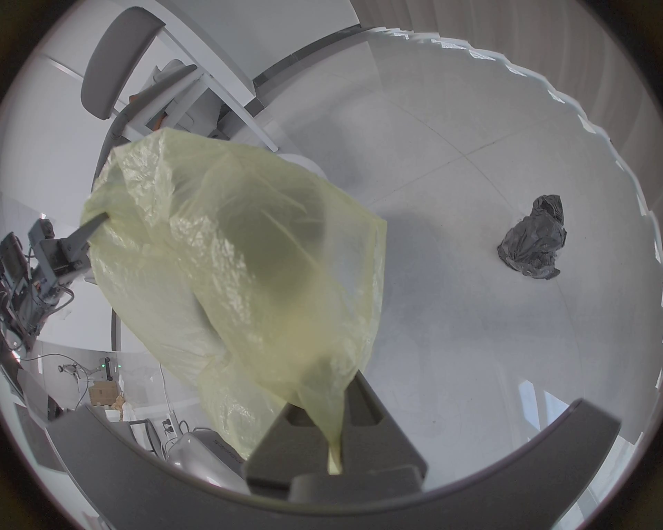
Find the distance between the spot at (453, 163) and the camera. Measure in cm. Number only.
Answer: 33.1
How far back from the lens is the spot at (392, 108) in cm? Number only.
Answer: 44.5
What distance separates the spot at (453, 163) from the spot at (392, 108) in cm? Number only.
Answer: 30.6
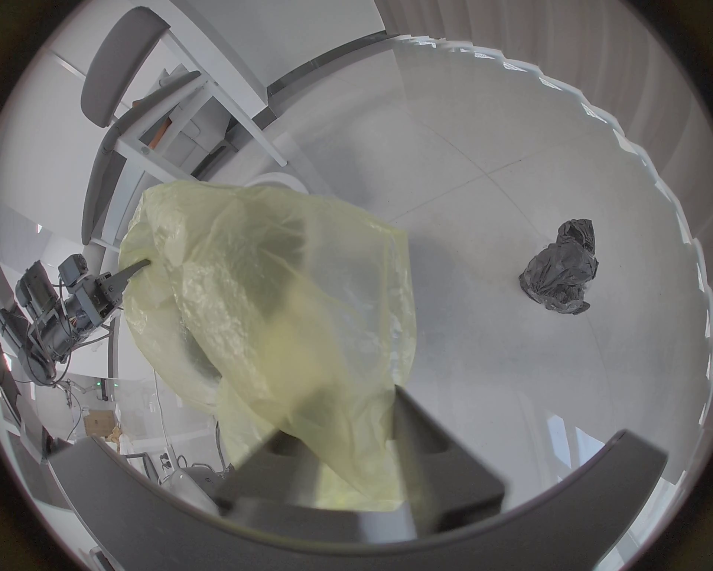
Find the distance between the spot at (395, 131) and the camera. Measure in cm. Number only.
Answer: 46.1
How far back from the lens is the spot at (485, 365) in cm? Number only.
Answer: 25.7
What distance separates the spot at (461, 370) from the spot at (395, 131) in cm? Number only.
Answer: 61.6
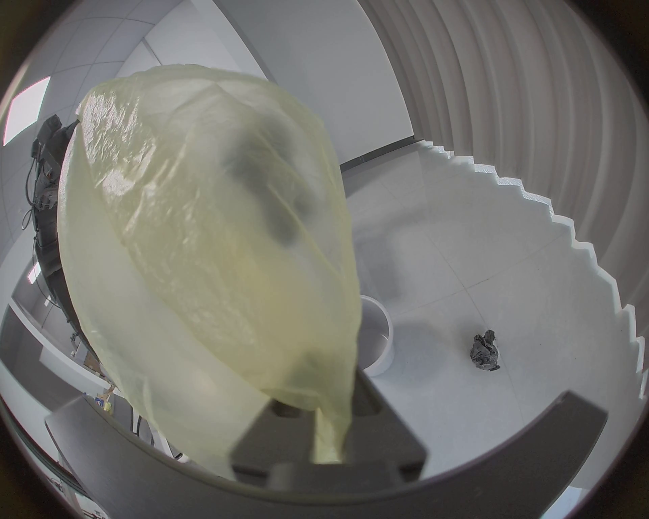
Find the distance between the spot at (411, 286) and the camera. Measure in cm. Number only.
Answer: 68.6
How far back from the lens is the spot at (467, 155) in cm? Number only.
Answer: 100.6
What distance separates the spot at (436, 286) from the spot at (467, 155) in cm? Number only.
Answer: 121.2
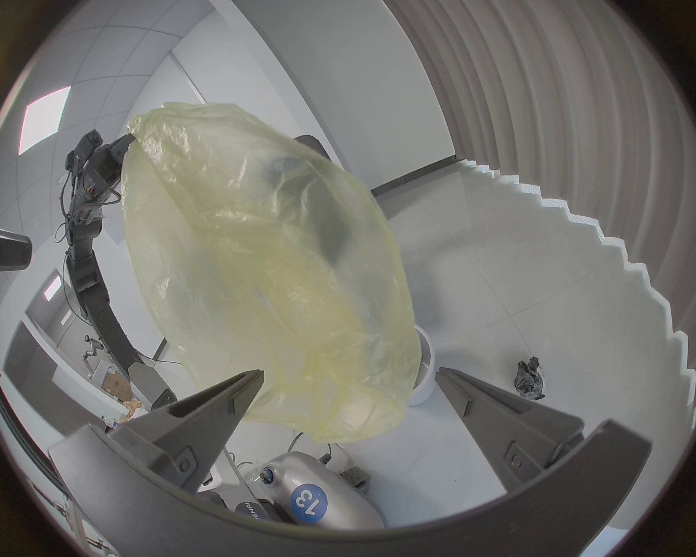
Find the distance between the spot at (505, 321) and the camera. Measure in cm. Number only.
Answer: 55.1
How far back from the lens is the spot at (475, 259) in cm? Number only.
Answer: 80.4
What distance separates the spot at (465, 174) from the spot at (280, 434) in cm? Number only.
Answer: 227.5
